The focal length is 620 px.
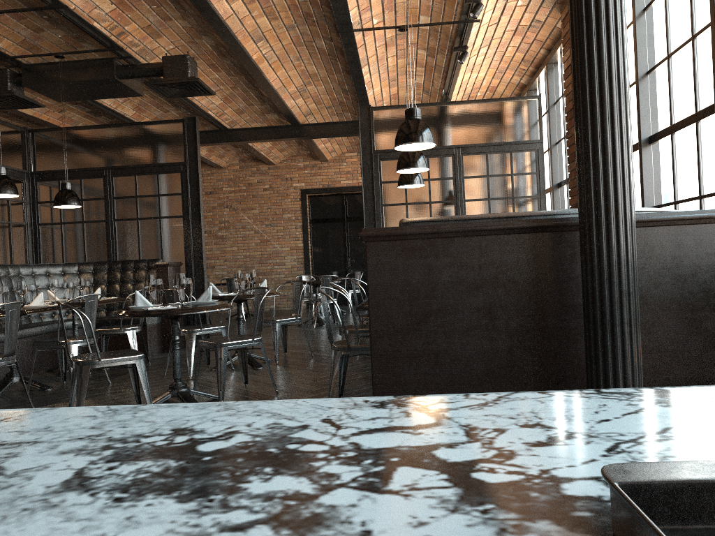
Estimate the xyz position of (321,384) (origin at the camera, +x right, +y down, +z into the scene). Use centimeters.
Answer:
(-30, 99, 525)

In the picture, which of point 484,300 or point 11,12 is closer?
point 484,300

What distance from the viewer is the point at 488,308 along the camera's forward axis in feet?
8.66

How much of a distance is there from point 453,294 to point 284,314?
1094 centimetres

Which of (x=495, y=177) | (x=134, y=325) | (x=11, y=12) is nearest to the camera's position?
(x=11, y=12)

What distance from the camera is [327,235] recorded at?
15.2 m

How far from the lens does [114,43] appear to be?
21.6ft

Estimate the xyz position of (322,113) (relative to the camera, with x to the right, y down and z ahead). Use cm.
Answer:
(-62, -271, 1083)

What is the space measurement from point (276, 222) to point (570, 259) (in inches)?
497

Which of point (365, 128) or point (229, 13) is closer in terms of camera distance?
point (229, 13)

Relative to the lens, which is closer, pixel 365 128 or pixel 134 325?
pixel 134 325

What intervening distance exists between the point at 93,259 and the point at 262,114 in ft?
13.0

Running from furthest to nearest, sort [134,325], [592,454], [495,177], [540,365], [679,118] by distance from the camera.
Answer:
[495,177], [134,325], [679,118], [540,365], [592,454]

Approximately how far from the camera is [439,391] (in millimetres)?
2657

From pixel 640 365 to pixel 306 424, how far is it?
7.29ft

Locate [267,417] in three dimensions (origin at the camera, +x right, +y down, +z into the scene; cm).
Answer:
(-6, 10, 42)

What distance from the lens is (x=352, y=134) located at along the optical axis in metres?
10.7

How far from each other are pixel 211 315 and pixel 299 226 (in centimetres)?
292

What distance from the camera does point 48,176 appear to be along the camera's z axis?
333 inches

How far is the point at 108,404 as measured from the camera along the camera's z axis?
486 centimetres

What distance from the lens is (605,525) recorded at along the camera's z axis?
9.0 inches

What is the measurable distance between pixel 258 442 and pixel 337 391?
4649 mm

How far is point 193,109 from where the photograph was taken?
9.44 metres
